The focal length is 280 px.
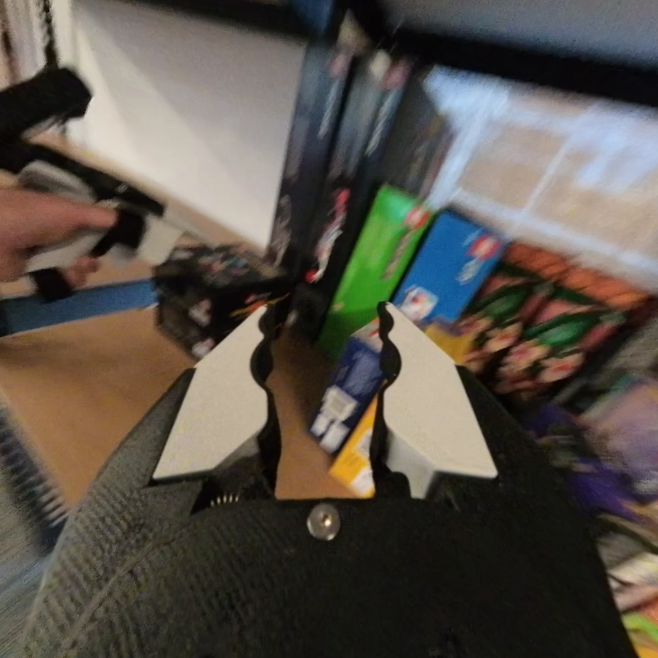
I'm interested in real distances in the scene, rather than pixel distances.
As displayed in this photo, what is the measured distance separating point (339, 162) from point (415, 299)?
0.660ft

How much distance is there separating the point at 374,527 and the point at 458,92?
2.323 ft

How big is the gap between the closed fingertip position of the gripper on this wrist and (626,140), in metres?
0.615

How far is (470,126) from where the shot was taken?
1.716 ft

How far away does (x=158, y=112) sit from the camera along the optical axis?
2.924ft

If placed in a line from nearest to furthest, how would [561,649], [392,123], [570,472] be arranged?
[561,649]
[570,472]
[392,123]

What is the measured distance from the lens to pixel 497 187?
1.727 ft

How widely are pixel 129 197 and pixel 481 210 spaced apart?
578 millimetres

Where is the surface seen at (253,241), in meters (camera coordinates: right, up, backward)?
(-0.225, 0.260, -0.823)

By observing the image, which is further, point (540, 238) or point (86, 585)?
point (540, 238)

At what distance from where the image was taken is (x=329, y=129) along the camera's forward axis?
1.148ft

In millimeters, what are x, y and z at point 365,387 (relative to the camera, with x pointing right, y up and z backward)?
(33, -54, -255)

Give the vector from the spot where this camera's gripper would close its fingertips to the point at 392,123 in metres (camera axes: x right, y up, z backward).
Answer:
(0.073, 0.218, -0.157)

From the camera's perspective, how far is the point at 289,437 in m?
0.303

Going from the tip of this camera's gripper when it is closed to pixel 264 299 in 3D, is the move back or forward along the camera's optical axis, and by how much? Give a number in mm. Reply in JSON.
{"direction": "forward", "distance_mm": 202}

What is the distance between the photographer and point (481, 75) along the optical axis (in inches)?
19.02

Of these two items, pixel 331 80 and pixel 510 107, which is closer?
pixel 331 80

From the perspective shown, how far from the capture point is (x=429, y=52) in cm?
50.0

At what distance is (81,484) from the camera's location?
0.211m

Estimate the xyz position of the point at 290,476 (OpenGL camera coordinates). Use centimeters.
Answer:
(-3.7, -14.3, -26.7)

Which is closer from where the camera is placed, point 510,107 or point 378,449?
point 378,449

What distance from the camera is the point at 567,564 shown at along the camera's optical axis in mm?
48

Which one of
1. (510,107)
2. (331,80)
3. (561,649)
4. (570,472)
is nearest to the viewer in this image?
(561,649)

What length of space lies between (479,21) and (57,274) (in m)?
0.662

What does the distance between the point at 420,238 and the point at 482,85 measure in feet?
1.343

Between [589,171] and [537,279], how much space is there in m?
0.331

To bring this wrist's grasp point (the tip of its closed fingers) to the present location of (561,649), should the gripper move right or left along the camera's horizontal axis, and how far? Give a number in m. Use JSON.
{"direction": "right", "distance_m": 0.033}
